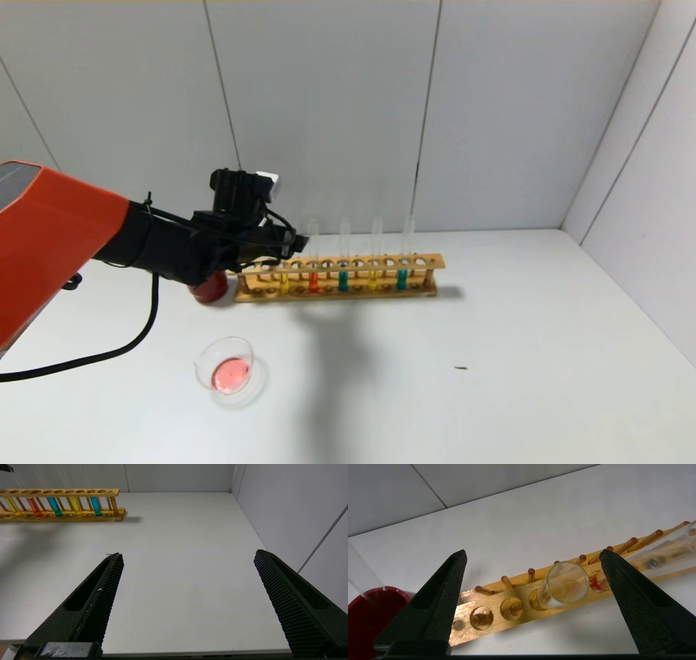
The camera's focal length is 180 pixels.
point column 642, row 509 depth (from camera):
284 mm.
sensor-to-point column 395, row 473 distance:
225 mm.
point column 497, row 626 depth (from camera):
164 mm.
sensor-to-point column 465, row 575 distance:
273 mm.
